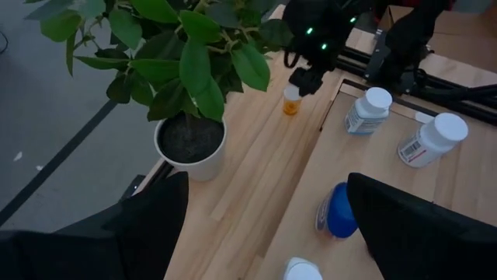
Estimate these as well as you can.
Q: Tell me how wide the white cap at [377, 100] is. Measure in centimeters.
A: Roughly 4 cm.
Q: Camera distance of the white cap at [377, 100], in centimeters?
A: Estimated at 38 cm.
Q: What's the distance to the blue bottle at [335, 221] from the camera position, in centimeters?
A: The depth is 30 cm.
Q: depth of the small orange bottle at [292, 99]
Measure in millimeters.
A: It's roughly 586 mm from the lens.
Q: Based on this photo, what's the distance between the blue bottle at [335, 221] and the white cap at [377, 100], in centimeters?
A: Roughly 20 cm.
